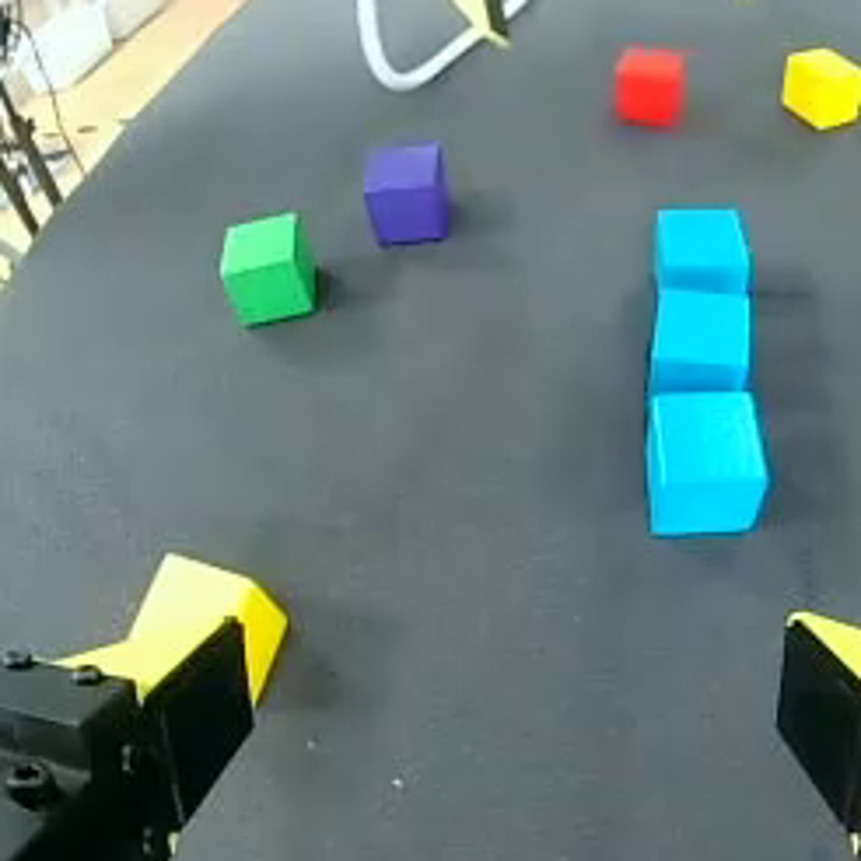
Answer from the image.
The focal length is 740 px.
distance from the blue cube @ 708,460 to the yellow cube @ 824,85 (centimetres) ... 24
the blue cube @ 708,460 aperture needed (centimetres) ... 3
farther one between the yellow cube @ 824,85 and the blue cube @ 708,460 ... yellow cube
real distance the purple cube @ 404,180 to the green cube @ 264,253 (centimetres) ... 6
